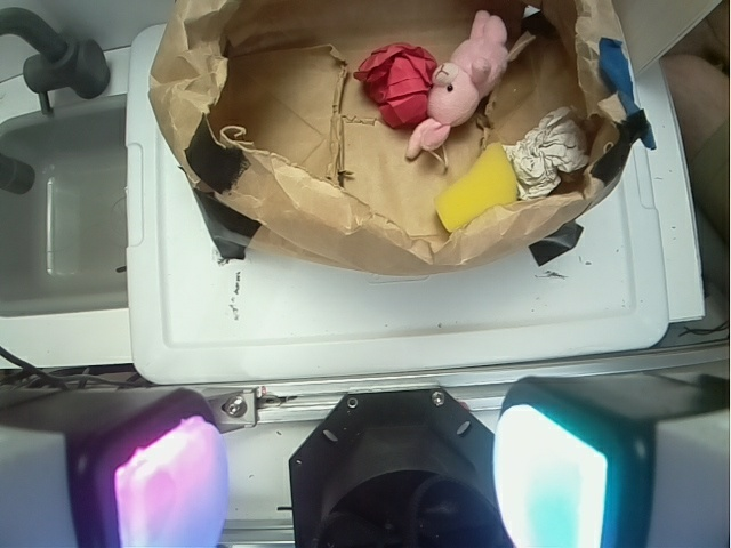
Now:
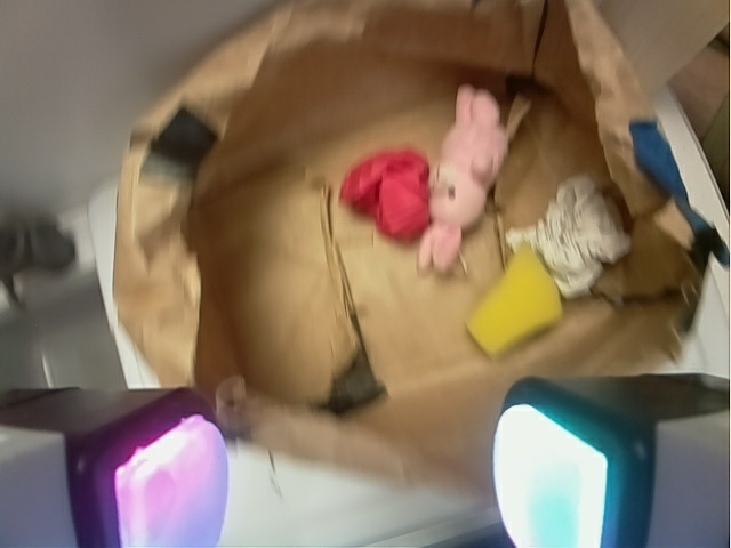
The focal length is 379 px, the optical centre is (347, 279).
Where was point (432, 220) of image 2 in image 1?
[428, 116]
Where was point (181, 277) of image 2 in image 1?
[212, 64]
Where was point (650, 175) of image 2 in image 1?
[606, 80]
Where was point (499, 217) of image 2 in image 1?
[486, 130]
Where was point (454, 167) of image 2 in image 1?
[457, 68]
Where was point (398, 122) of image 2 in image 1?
[422, 34]
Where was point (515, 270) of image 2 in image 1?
[484, 159]
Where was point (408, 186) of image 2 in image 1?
[414, 74]
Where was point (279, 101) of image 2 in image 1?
out of view
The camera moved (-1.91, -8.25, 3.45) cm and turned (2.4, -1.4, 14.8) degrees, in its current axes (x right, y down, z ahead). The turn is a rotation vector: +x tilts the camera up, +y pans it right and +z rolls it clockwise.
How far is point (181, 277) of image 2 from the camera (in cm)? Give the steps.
Same point in image 1: (212, 64)
Lens distortion: too large to triangulate
Depth: about 16.5 cm
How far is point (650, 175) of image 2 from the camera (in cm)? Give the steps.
Same point in image 1: (606, 80)
Lens distortion: too large to triangulate
Depth: about 14.8 cm
